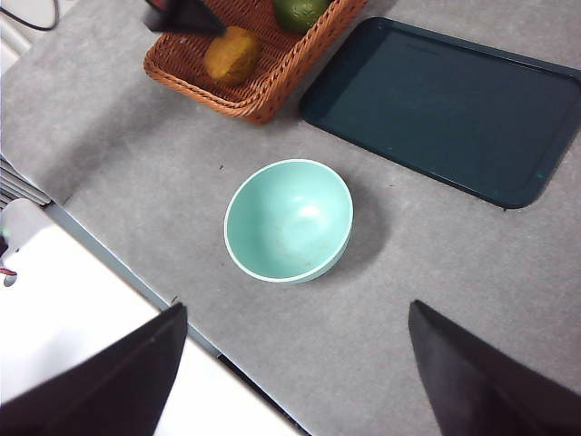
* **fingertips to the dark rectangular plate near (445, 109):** 36.6cm.
